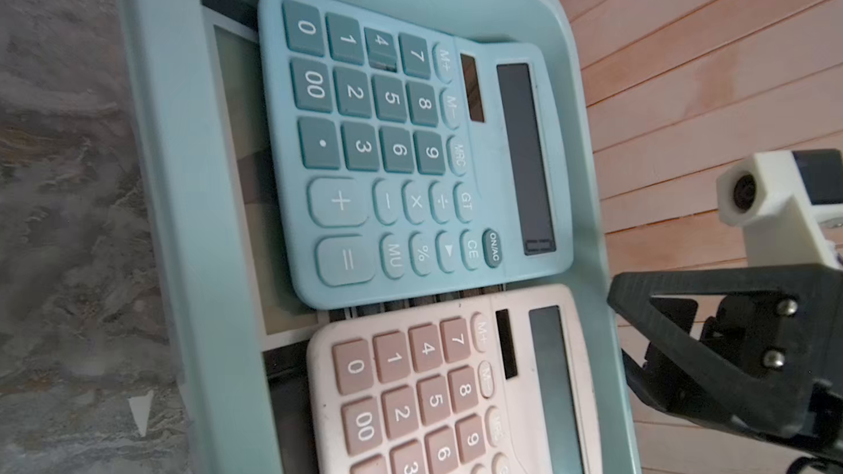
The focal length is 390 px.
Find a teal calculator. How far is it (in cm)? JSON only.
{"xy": [401, 143], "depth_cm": 15.0}
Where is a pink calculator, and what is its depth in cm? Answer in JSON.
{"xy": [448, 441], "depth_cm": 14.6}
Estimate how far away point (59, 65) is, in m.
0.17
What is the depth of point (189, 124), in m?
0.07
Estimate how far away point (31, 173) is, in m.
0.16
